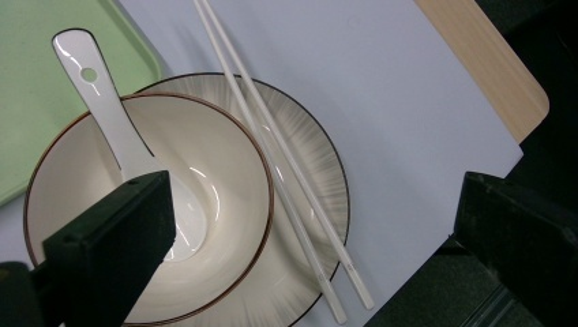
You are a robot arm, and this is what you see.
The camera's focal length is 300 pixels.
measured depth of the plate @ <321, 177>: 9 inches
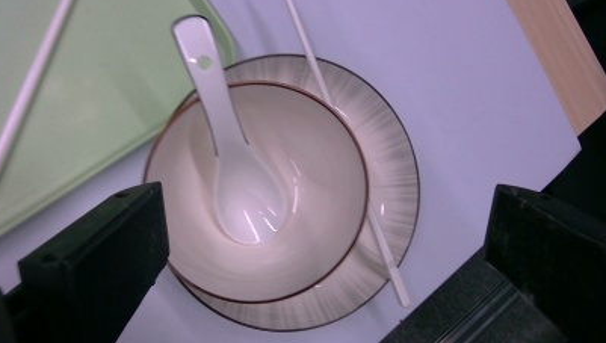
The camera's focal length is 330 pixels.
measured depth of the plate @ <393, 157>: 10 inches
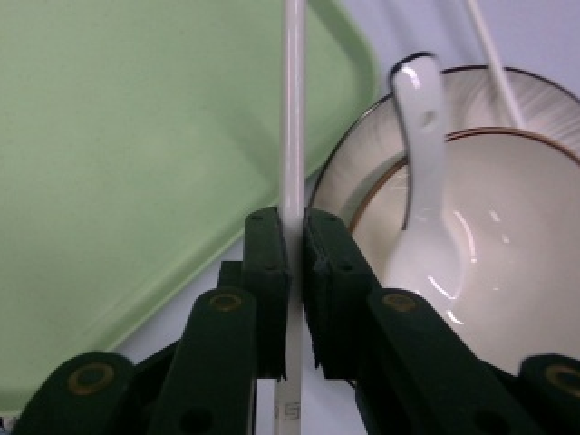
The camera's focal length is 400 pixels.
measured depth of the white bowl @ <535, 236>: 8 inches
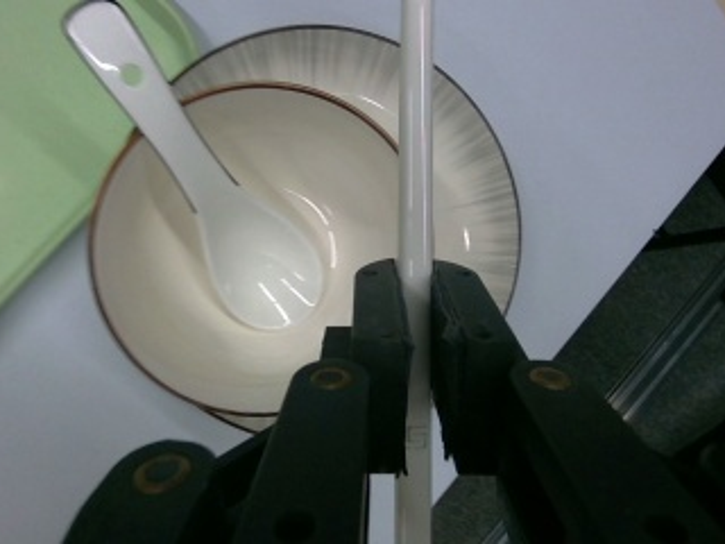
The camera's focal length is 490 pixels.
measured depth of pixel <146, 257>: 7 inches
